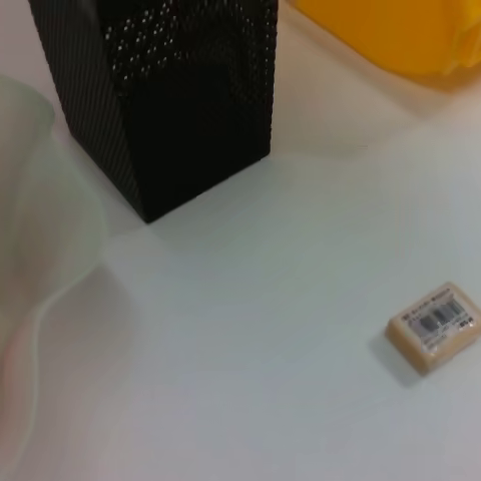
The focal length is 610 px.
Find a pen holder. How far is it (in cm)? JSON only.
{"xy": [171, 90], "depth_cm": 23.1}
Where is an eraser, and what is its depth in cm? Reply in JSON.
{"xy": [438, 325], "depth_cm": 23.9}
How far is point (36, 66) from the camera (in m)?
0.335
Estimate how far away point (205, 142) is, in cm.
26.6
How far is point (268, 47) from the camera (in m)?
0.247
